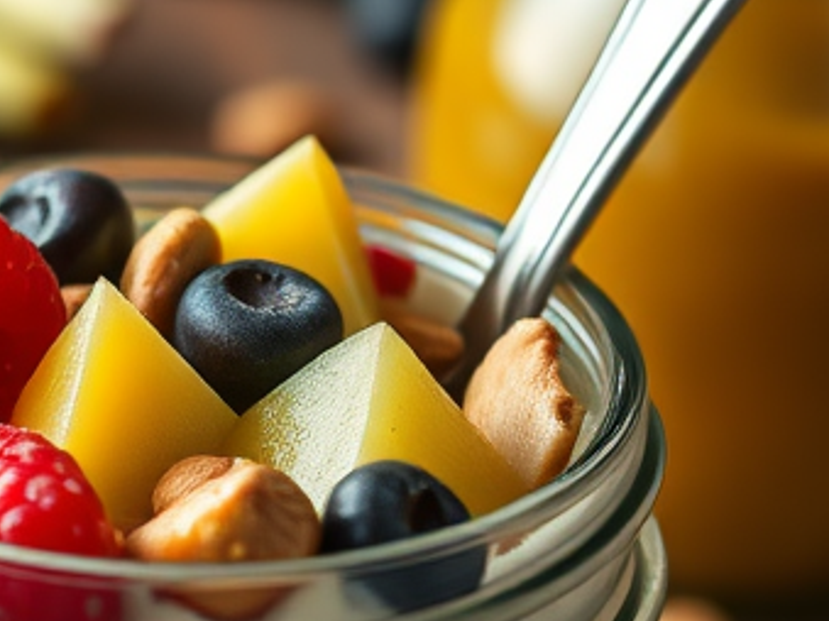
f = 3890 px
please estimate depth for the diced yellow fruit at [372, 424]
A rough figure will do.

Close to 12 in.

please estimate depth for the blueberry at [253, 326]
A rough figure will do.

Close to 12 in.

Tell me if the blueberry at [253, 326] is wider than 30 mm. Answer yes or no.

No

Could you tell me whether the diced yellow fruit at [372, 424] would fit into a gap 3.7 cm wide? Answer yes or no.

Yes

